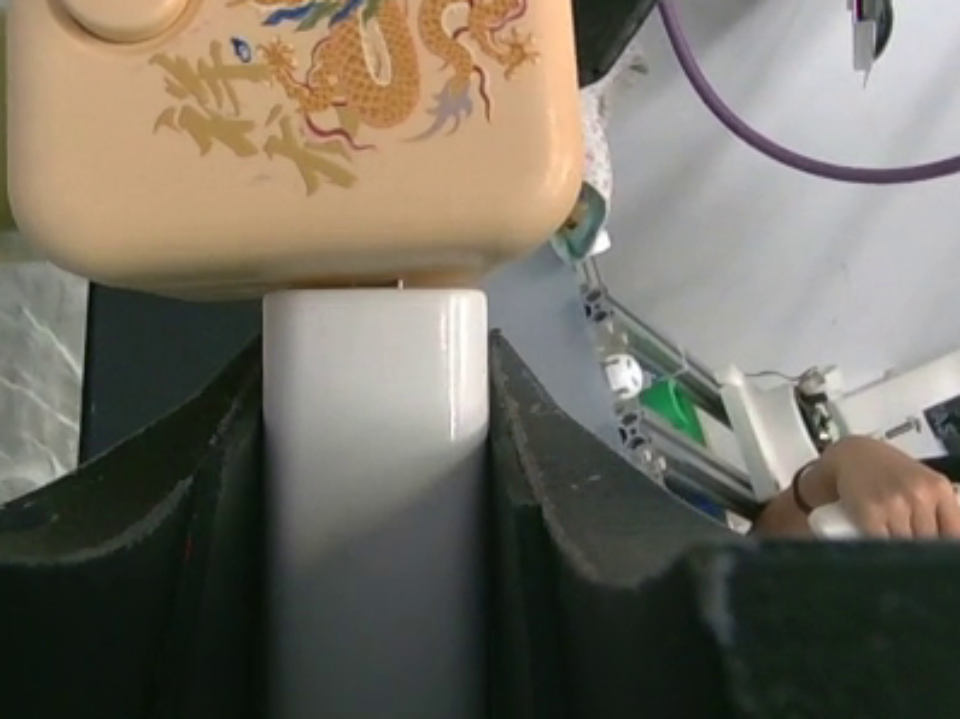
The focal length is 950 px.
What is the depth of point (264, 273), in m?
0.09
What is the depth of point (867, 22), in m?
0.70
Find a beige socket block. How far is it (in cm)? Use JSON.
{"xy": [295, 49], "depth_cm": 8.9}
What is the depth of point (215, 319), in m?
0.41
